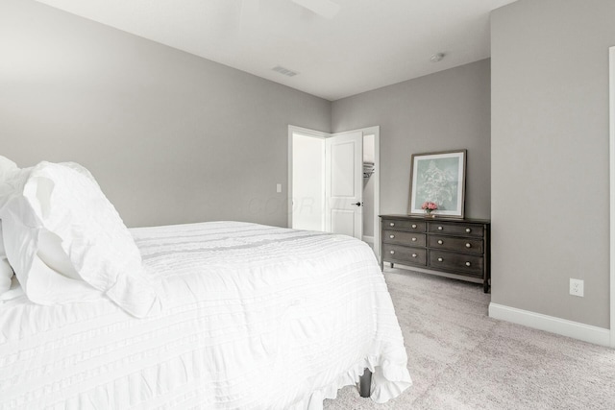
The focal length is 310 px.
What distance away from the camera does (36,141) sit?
8.96ft

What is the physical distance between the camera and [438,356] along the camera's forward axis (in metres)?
2.09

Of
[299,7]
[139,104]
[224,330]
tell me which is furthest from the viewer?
[139,104]

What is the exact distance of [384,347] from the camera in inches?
62.3

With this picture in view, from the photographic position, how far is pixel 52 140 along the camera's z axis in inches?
111

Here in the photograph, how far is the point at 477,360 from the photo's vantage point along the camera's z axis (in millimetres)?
2039

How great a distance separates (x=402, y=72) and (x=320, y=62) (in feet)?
3.92

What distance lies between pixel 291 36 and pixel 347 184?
2.59 metres

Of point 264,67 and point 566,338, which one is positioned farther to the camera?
point 264,67

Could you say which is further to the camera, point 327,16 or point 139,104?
point 139,104

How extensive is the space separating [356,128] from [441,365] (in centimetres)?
401

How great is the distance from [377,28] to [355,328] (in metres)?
2.92

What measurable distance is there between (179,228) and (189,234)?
41cm

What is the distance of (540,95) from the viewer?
255 cm

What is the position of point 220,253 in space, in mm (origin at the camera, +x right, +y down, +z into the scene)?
(-383, 212, 1385)

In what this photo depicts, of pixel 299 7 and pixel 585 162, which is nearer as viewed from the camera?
pixel 585 162

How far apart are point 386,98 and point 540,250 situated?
123 inches

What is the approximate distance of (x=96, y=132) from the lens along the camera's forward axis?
3.05 m

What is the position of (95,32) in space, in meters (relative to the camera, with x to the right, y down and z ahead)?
(-2.03, -1.66, 3.02)

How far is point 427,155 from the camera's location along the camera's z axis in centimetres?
439

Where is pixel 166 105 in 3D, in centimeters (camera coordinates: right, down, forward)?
(-158, -112, 352)

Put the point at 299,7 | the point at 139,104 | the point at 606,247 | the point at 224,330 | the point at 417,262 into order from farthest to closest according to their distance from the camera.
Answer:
the point at 417,262 > the point at 139,104 > the point at 299,7 > the point at 606,247 > the point at 224,330

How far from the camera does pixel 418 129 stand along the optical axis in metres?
4.52
